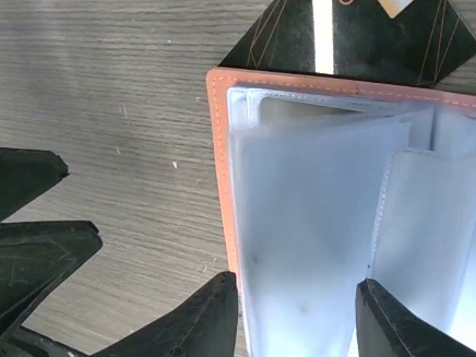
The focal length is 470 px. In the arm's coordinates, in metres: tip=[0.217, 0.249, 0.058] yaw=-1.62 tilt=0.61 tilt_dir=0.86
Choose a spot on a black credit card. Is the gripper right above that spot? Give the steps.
Black credit card: pixel (353, 26)
Spot straight below the gripper: (295, 287)
Gap right in the picture ~ -0.004 m
Gap up in the picture ~ 0.072 m
Picture right, in the arm's axes = (cos(yaw), sin(yaw)) = (cos(-1.62), sin(-1.62)) = (-0.049, -0.999)
Picture up, in the arm's axes = (-sin(yaw), cos(yaw)) = (0.999, -0.049)
Move = gap right * picture right + gap up * picture up = -0.004 * (-0.049, -0.999) + 0.072 * (0.999, -0.049) = (0.072, 0.000) m
Goal = tip + move = (0.217, 0.249) + (0.072, 0.000) = (0.289, 0.249) m
Distance to move = sqrt(0.072**2 + 0.000**2) = 0.072 m
Lined up (within 0.02 m)? 0.072 >= 0.02, so no
